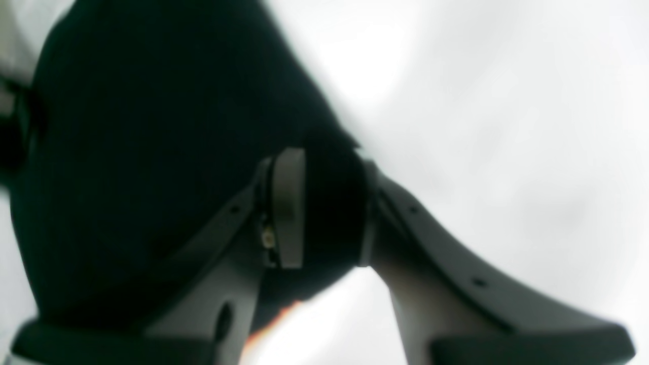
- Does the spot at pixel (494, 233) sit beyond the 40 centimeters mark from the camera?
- no
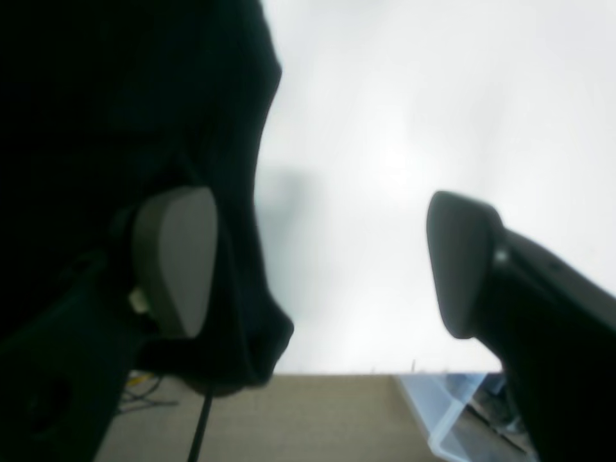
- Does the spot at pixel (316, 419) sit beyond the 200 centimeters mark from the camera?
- no
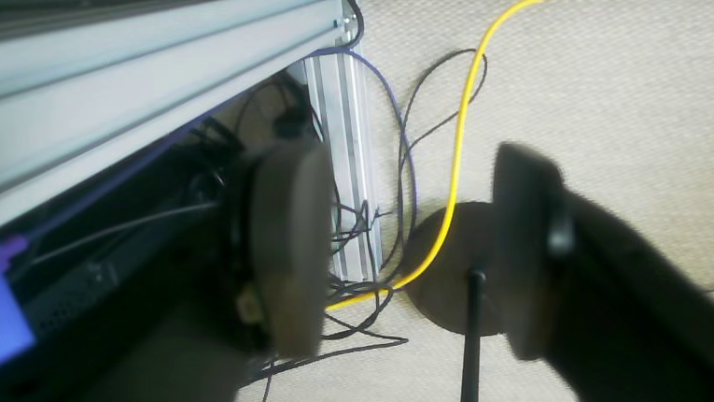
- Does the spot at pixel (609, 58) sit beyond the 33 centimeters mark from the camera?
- yes
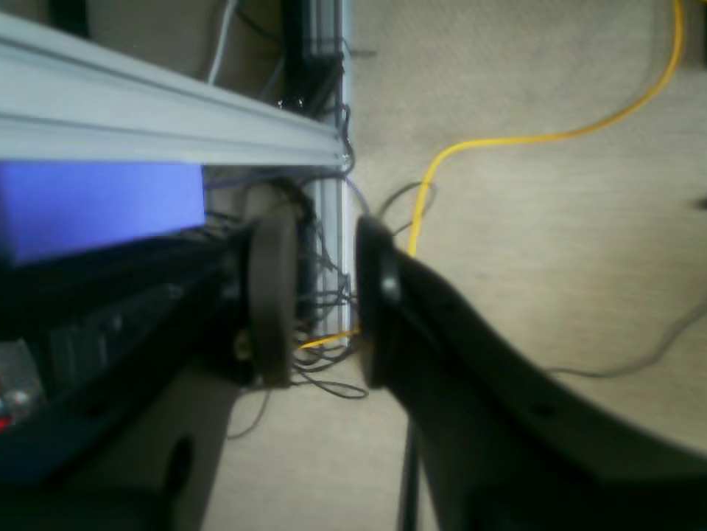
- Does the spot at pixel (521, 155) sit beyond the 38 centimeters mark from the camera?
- yes
